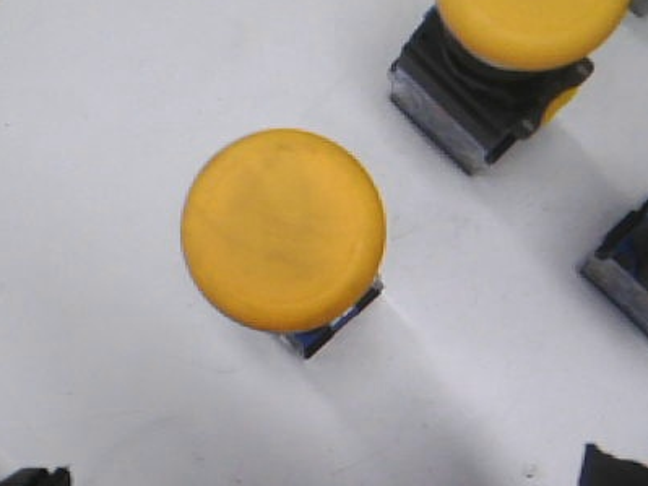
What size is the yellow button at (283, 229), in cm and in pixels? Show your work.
True size ≈ 3.7 cm
Edges: (182, 229), (384, 229)
Size in pixels = 384 − 182 = 202 px
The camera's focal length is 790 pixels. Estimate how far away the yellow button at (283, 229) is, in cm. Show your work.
Depth = focal length × true size ÷ size in pixels = 790 × 3.7 ÷ 202 = 14.5 cm
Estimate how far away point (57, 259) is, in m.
0.218
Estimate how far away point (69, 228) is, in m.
0.218
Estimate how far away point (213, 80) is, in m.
0.222
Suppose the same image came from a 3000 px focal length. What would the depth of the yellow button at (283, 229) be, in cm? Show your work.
Depth = focal length × true size ÷ size in pixels = 3000 × 3.7 ÷ 202 = 55.0 cm
